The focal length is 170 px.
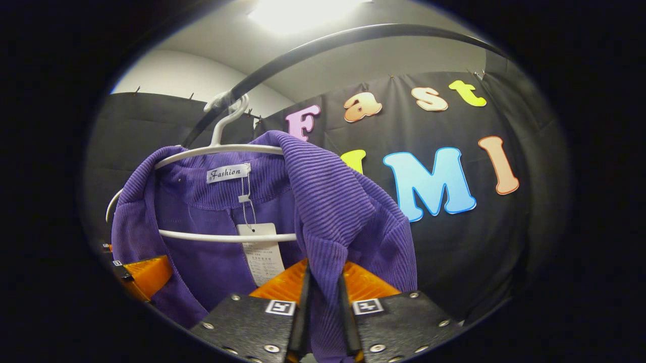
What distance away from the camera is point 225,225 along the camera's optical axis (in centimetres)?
13.8

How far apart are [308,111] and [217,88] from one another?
1525mm

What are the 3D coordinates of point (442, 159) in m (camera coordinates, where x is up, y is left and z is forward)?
(0.116, -0.463, 0.508)

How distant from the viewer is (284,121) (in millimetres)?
1057

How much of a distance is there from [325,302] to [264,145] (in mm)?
164

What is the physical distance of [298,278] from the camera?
9.7cm

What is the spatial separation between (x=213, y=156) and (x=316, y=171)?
124mm

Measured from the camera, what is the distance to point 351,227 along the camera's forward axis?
11.8 cm

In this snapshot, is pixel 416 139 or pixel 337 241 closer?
pixel 337 241

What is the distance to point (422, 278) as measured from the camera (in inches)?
16.10

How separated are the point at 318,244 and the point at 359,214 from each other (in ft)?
0.14

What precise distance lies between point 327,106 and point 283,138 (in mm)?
928

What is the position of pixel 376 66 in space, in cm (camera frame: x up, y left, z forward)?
(181.1, -70.0, 153.7)

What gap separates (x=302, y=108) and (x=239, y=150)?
104.6 cm

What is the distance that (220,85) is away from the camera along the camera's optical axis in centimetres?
136.9

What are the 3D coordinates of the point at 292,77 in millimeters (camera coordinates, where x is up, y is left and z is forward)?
(1761, 450, 1820)

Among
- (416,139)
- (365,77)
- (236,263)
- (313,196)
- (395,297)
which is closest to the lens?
(395,297)

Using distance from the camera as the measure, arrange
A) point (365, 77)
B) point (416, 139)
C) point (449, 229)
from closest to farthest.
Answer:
point (449, 229) → point (416, 139) → point (365, 77)

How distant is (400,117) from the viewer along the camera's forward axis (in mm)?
659

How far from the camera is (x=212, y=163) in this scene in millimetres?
146

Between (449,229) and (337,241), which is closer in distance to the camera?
(337,241)

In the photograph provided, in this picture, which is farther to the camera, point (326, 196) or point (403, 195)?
point (403, 195)

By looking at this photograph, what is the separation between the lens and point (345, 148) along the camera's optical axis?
75.6 cm
